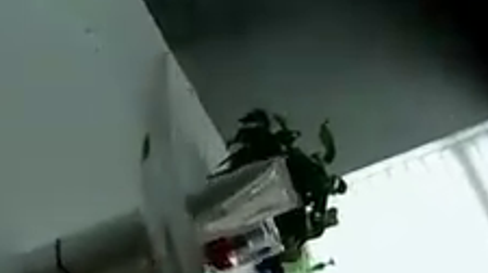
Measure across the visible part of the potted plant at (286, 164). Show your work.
Actual span ~ 35.0 cm
Endpoints: (250, 114), (330, 225)
Span in the image = sqrt((330 - 250)**2 + (225 - 114)**2) = 137 px
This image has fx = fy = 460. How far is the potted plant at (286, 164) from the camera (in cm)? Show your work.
Distance = focal length * actual span / span in the image = 460 * 35.0 / 137 = 117.5 cm
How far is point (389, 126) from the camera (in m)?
2.697
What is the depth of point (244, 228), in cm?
30.0
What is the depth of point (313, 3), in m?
3.196
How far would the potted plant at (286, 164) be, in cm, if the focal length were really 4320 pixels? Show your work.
Distance = focal length * actual span / span in the image = 4320 * 35.0 / 137 = 1103.6 cm
